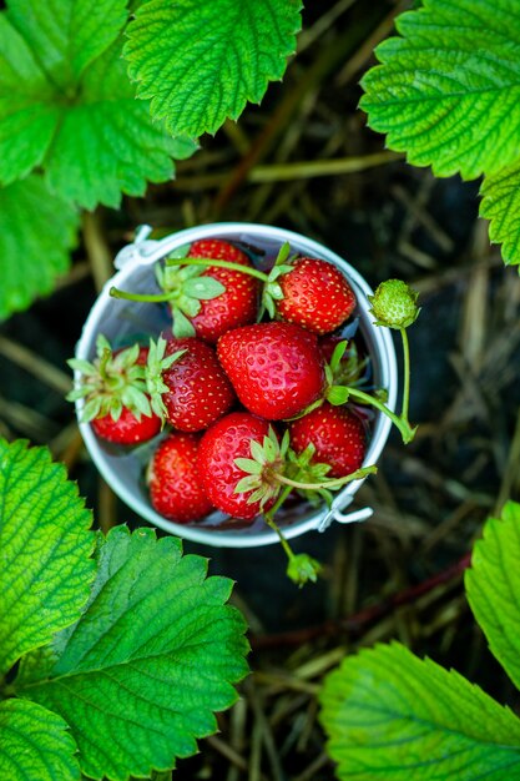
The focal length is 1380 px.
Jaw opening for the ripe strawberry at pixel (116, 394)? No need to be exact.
1 inch
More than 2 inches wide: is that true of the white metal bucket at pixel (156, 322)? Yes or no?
yes
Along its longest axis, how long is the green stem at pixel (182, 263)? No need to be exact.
2 inches
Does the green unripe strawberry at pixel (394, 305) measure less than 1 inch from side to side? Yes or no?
yes
